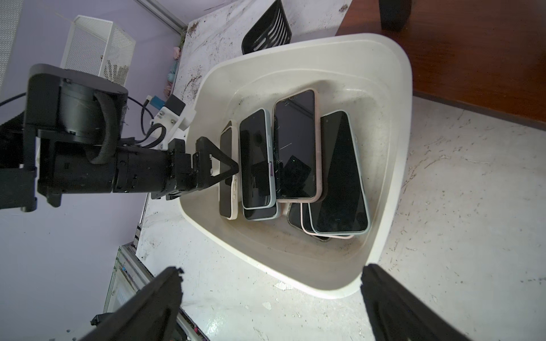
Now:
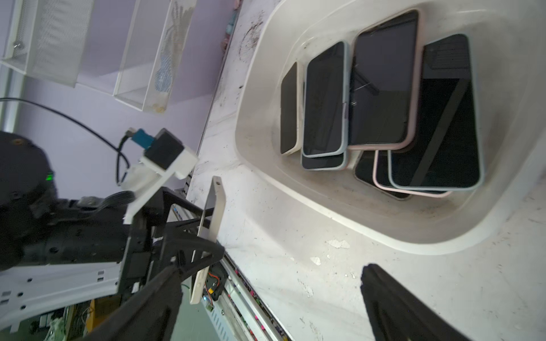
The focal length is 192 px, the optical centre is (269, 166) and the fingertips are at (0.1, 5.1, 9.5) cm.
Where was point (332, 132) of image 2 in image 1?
[264, 184]
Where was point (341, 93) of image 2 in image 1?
[266, 154]
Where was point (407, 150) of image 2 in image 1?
[320, 201]
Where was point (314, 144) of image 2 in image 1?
[251, 198]
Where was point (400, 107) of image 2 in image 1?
[310, 169]
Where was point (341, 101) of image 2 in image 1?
[266, 160]
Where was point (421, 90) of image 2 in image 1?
[322, 154]
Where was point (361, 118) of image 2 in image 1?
[284, 176]
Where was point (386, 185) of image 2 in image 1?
[311, 231]
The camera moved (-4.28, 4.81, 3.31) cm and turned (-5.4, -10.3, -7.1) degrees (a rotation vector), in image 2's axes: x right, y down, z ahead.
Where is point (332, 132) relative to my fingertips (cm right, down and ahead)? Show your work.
In image 1: (264, 184)
Lens distortion: small, but non-square pixels can throw off triangulation
Depth by eye ≈ 25.7 cm
Right of the camera ≈ 8.4 cm
Down from the camera ≈ -4.3 cm
Offset = (right, down, depth) - fingertips = (8.4, -4.3, 25.7) - (0.1, 5.1, 9.5) = (8.3, -9.4, 16.2) cm
Is that point where the fingertips would close? no
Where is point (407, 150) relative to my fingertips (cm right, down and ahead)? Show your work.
In image 1: (320, 201)
Lens distortion: small
Corrected for the turn = (320, 201) rotated by (5.4, 10.3, 7.1) degrees = (354, 193)
Parallax in x = 354 - 407 = -53 px
Pixels from centre = 354 - 269 = 85 px
Depth = (focal length · move right - pixels from centre · move ahead) / parallax = (192 · (-4.28) - 85 · 3.31) / (-53) = (-821.76 - 281.35) / (-53) = -1103.11 / (-53) = 20.8 cm
Right of the camera = (x - centre x) · depth / focal length = (407 - 269) · 20.8 / 192 = 15.0 cm
Down from the camera = (y - centre y) · depth / focal length = (150 - 166) · 20.8 / 192 = -1.7 cm
Offset = (right, down, depth) - fingertips = (15.0, -1.7, 20.8) - (0.1, 5.1, 9.5) = (14.9, -6.8, 11.3) cm
Is that point where the fingertips would close? no
